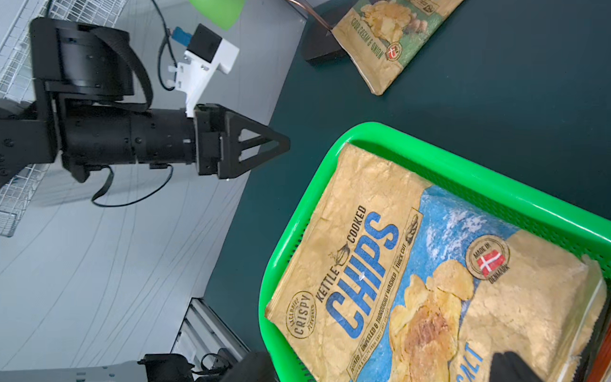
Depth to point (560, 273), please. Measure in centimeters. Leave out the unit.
15.2
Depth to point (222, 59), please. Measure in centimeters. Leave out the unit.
37.3
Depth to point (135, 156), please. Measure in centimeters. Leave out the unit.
37.5
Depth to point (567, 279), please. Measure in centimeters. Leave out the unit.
14.9
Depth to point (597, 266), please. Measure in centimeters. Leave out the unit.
14.8
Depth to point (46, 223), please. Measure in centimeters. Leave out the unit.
67.5
